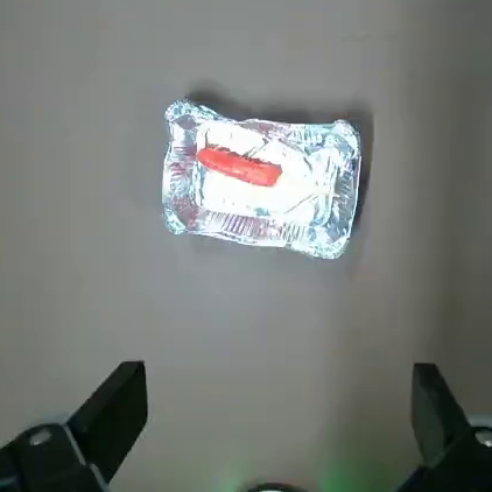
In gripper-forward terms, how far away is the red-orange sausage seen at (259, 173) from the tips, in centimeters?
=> Roughly 38.9 centimeters.
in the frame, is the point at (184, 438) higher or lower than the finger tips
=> The point at (184, 438) is lower in the frame.
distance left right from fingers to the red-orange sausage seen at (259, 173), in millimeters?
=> Just about 54 millimeters left.
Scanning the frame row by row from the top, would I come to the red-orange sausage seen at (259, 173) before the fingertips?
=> Yes.
